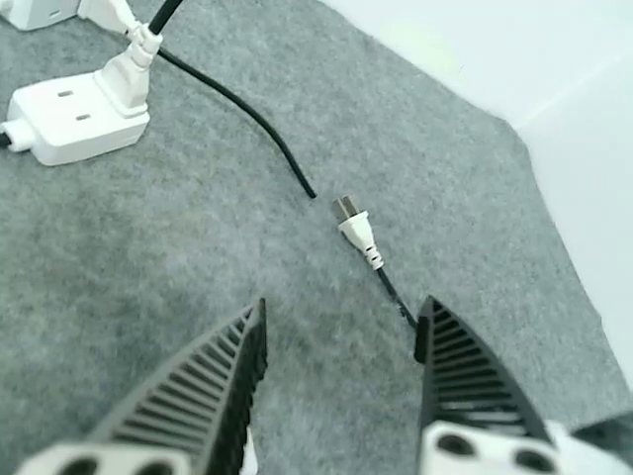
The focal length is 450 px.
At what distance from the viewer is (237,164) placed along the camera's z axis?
0.669 ft

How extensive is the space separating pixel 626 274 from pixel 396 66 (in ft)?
0.942

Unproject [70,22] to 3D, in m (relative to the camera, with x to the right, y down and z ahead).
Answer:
(-0.096, -0.086, 0.183)

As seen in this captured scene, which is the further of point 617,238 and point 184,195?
point 617,238

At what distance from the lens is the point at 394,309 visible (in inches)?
9.34

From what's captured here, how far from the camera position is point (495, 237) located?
334 millimetres

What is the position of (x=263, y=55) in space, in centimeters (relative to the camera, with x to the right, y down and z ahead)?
(-2.3, -9.5, 24.0)

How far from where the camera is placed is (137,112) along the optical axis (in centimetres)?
16.9

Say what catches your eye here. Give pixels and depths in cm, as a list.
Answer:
- seated plug (124, 73): 16.0 cm
- loose plug (353, 227): 22.6 cm

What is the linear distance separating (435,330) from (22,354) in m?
0.116

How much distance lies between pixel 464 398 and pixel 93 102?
0.152 meters

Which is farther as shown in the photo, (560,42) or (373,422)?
(560,42)

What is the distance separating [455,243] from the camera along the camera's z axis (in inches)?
11.72

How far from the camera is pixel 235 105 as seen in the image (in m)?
0.216

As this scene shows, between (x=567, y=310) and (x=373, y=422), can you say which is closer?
(x=373, y=422)

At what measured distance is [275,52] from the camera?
24.7cm

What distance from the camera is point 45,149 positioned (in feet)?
0.492
